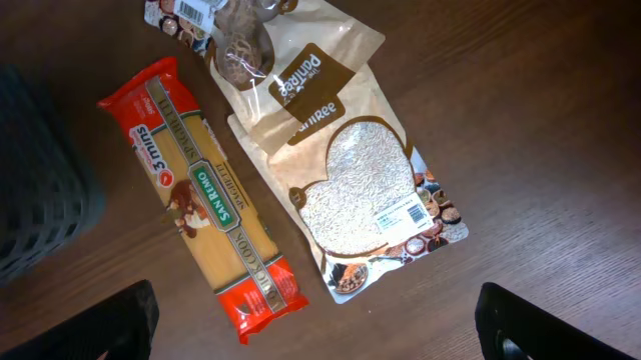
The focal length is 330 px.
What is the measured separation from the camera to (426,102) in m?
0.340

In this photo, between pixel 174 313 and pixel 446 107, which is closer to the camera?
pixel 446 107

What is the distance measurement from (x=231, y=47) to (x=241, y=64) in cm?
1.9

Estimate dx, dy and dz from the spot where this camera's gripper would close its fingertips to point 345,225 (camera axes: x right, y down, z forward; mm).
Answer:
(28, 12, 238)

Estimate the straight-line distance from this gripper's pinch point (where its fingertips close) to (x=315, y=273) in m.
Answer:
0.275

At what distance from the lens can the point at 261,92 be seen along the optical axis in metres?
0.324

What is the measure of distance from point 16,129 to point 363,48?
34.7cm

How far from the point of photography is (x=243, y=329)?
0.339m

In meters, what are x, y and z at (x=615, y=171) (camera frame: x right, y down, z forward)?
(0.296, -0.008, 0.320)

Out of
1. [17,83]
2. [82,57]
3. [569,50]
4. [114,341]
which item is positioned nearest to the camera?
[114,341]

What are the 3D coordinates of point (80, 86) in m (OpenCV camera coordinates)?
(-0.286, -0.112, 0.388)

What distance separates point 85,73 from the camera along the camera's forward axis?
1.269 ft

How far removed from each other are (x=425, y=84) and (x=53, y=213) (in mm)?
388

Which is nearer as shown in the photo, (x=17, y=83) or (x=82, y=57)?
(x=17, y=83)

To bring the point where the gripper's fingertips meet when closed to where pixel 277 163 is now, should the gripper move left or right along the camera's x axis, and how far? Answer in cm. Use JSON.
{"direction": "left", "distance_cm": 4.2}

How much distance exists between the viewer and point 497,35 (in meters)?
0.329

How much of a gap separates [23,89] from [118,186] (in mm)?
142

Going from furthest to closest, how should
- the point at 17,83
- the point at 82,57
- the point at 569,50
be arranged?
the point at 82,57, the point at 17,83, the point at 569,50

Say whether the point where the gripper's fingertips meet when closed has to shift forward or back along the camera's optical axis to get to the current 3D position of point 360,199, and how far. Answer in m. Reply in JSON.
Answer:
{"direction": "forward", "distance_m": 0.236}

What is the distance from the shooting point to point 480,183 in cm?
33.6

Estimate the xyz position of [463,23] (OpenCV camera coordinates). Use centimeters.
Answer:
(15.0, -16.1, 33.2)

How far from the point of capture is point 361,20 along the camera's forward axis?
0.344 meters

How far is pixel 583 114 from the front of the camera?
32.2 centimetres

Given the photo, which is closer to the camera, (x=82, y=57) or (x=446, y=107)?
(x=446, y=107)

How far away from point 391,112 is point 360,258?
15.5cm

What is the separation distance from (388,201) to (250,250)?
152 mm

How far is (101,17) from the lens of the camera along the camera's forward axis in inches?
15.02
